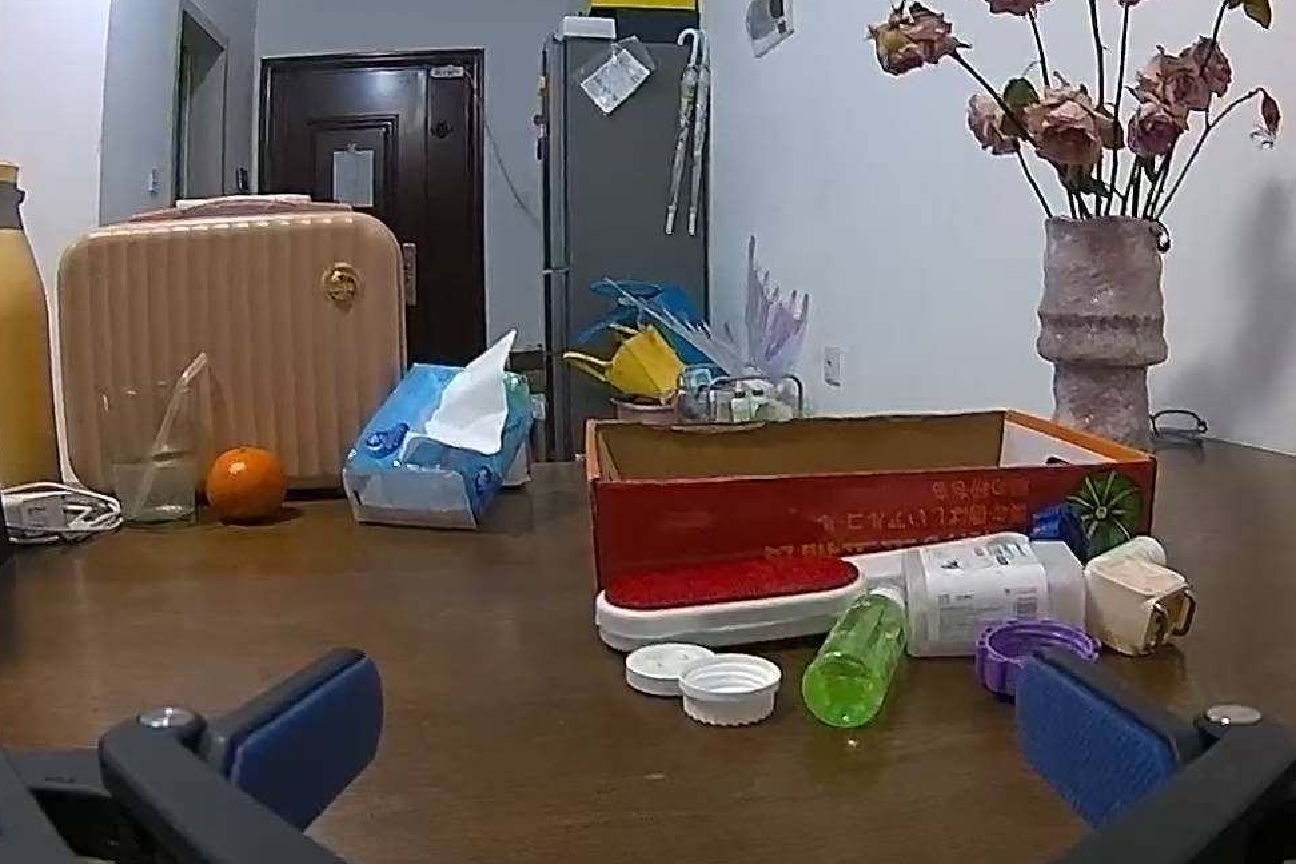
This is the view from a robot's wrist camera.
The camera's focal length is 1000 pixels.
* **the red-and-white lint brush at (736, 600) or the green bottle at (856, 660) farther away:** red-and-white lint brush
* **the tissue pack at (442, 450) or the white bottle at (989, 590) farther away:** tissue pack
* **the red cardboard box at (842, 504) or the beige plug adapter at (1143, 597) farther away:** red cardboard box
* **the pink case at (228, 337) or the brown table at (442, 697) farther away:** pink case
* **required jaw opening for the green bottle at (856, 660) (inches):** 1.3
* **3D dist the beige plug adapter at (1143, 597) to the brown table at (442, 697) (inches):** 12.5
